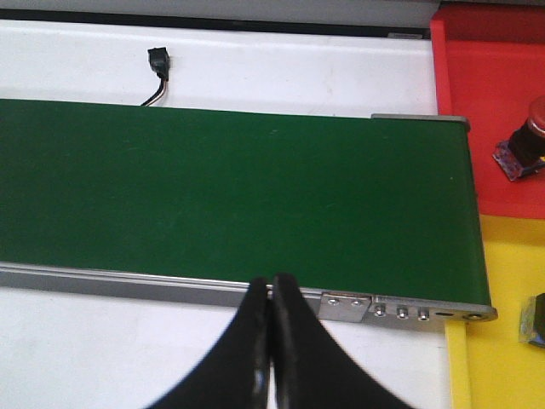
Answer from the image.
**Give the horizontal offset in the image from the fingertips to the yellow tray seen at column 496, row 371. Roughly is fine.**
0.16 metres right

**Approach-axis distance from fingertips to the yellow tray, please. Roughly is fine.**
approx. 0.15 metres

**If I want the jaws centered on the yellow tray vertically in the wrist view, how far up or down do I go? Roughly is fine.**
0.16 metres down

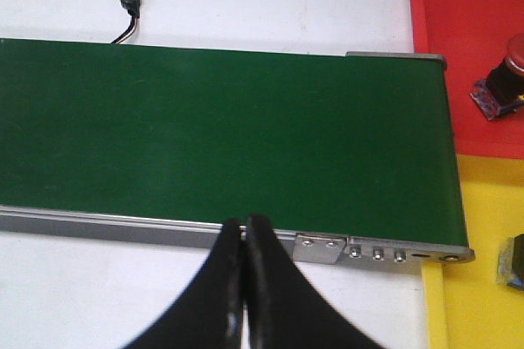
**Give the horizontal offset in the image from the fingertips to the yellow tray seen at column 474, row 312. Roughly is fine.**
0.17 metres right

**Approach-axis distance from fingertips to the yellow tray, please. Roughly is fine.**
approx. 0.15 metres

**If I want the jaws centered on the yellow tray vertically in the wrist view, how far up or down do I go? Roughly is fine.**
0.16 metres down

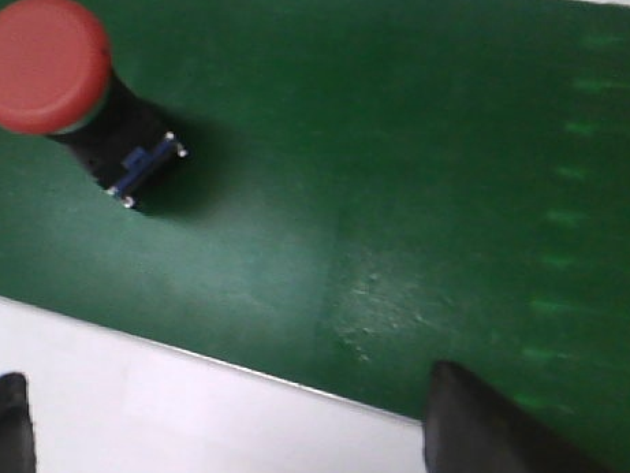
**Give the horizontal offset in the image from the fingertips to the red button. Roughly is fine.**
0.05 metres left

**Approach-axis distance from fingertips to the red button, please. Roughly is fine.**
approx. 0.07 metres

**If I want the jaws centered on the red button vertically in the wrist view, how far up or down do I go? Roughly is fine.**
0.05 metres up

